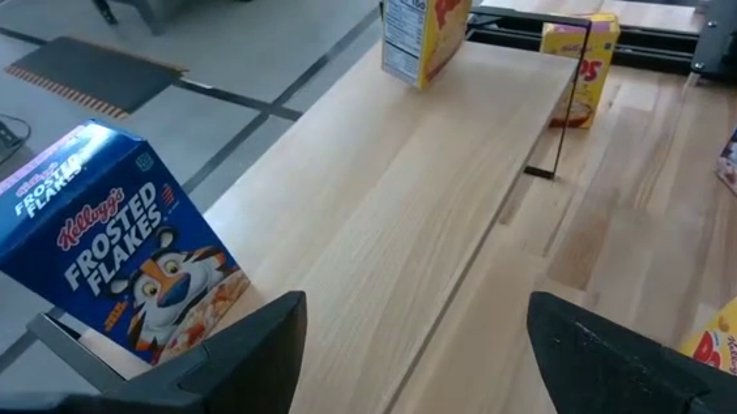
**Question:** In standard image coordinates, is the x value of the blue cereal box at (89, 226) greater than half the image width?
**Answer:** no

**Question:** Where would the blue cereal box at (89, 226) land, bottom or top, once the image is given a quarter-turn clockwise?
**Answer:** top

